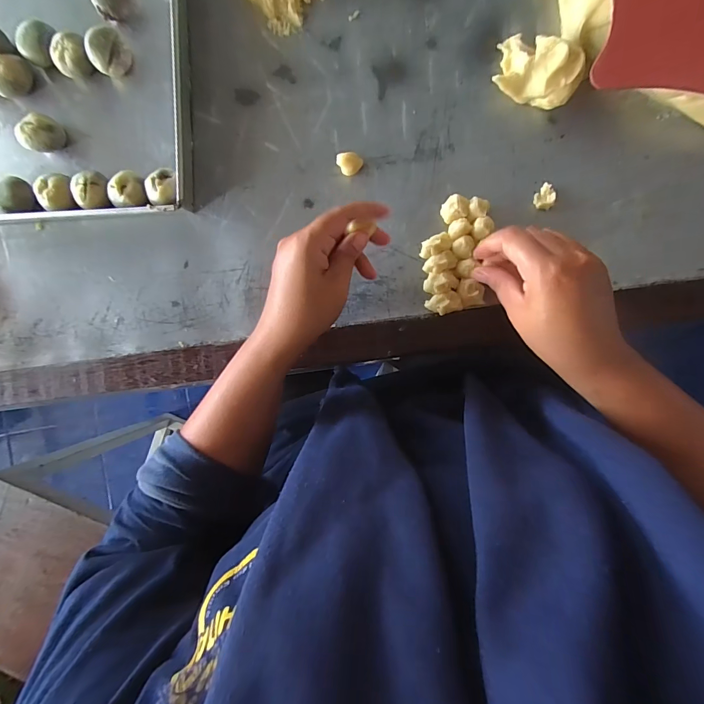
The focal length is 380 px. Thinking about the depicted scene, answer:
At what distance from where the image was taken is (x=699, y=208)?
34.2 centimetres

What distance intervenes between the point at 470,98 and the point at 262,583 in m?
0.428

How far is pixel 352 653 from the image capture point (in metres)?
0.155

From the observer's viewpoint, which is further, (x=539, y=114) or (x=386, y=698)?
(x=539, y=114)

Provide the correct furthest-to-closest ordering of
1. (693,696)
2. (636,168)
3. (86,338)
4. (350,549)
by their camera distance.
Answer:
(86,338), (636,168), (350,549), (693,696)

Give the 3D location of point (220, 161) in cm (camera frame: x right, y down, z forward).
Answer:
(-13.4, -19.6, 38.7)

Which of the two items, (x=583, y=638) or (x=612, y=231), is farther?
(x=612, y=231)

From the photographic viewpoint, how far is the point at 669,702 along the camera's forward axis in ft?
0.438

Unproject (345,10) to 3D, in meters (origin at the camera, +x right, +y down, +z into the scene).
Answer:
(-0.007, -0.343, 0.371)

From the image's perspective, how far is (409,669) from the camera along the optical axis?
152 millimetres

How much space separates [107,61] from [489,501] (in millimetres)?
524

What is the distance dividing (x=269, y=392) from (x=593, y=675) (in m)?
0.245

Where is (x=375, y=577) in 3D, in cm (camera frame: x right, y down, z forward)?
(1.1, 10.4, 17.9)

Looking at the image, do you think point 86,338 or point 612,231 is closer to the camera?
point 612,231

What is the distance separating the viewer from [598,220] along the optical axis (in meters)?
0.355

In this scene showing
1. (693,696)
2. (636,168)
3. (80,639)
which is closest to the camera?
(693,696)

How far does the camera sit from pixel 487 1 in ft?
1.166

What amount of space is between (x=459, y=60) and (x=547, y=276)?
253 millimetres

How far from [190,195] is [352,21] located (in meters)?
0.239

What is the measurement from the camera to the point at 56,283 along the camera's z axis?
0.407 meters

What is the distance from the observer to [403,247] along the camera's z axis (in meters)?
0.369

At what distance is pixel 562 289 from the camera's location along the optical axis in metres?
0.263

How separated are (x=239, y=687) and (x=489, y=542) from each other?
0.401ft
